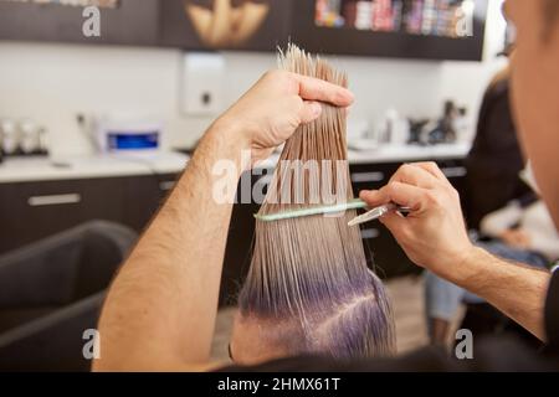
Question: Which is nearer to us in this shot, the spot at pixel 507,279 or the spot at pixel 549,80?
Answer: The spot at pixel 549,80, by the look of it.

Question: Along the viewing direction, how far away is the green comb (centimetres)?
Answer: The camera is 106.3 cm from the green comb.

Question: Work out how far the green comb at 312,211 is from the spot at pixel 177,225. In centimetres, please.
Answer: ~16.9 cm

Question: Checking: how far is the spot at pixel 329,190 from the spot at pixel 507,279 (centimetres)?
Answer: Close to 23.5 cm.

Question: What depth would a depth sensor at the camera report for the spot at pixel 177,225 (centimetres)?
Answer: It's about 97.2 cm away.

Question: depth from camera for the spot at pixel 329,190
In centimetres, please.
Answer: Looks like 107.0 cm.

